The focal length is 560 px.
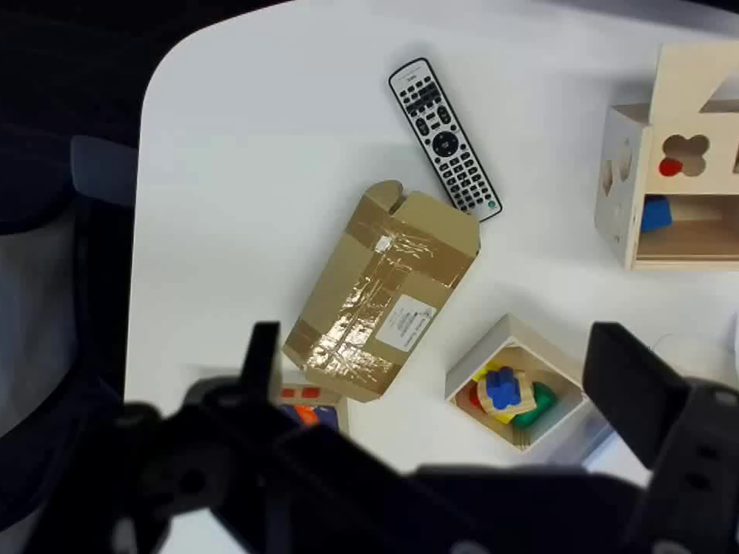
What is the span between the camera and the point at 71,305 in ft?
4.173

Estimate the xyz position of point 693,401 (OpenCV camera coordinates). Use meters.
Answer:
(0.065, 0.025, 0.120)

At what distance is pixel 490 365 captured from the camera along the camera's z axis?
796 millimetres

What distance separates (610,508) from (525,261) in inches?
26.43

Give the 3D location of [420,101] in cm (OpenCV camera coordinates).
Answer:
(5.9, -20.6, 66.9)

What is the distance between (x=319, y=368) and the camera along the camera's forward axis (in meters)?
0.738

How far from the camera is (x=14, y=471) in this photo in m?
2.297

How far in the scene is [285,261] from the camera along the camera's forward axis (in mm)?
788

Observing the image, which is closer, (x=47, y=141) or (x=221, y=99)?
(x=221, y=99)

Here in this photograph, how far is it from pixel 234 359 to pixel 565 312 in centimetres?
48.4

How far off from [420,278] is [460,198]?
0.113m

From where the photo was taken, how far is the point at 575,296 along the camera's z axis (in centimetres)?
74.9

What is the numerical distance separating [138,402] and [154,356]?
0.338ft

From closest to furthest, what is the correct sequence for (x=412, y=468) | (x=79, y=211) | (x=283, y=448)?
(x=283, y=448) → (x=412, y=468) → (x=79, y=211)

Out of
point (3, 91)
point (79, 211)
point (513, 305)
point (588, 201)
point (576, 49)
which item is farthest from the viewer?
point (3, 91)

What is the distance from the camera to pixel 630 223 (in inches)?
21.64

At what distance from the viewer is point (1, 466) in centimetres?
229.7

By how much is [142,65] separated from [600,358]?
1.936 m

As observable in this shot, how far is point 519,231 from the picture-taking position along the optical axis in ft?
2.379

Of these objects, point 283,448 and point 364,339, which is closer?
point 283,448

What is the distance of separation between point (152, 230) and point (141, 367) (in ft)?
0.807

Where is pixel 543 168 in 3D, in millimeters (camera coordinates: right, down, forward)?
(205, -130, 691)

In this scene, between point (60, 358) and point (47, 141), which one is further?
point (47, 141)
